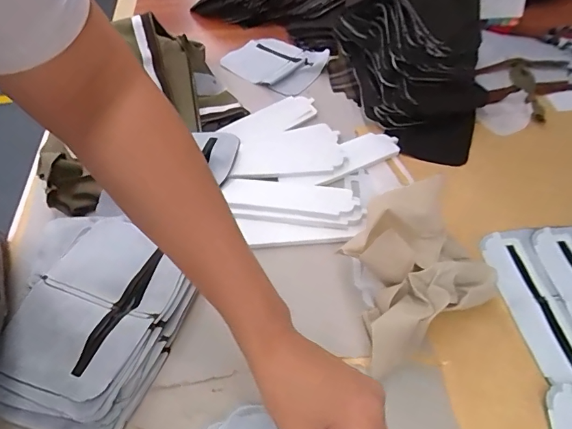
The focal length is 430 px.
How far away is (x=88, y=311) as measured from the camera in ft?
1.443

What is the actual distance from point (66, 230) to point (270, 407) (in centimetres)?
36.2

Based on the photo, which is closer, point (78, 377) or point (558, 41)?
point (78, 377)

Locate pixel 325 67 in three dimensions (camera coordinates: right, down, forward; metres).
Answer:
(0.068, -0.252, 0.738)

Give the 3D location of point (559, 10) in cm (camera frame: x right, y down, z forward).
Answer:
(49.3, -36.9, 77.9)

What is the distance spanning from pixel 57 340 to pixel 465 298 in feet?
1.313

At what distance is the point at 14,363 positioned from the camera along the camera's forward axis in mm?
408

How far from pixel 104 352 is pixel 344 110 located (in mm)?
485

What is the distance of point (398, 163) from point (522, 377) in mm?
306

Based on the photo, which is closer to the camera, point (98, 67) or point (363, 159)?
point (98, 67)

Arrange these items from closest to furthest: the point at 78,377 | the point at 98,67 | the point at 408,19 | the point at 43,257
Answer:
the point at 98,67 < the point at 78,377 < the point at 43,257 < the point at 408,19

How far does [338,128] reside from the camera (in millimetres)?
655

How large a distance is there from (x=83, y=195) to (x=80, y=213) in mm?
22

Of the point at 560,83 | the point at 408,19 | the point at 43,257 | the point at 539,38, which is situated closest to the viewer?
the point at 43,257

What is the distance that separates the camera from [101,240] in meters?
0.509

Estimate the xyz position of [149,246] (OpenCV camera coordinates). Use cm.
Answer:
(-16.0, 3.8, 50.4)

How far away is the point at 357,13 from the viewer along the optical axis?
2.108 ft

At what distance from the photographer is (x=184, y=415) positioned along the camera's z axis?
1.299 feet

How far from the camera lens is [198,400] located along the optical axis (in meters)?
0.404

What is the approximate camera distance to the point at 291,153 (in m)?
0.599

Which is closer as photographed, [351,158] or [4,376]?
[4,376]

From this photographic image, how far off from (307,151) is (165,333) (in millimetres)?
307

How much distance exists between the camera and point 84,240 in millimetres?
506
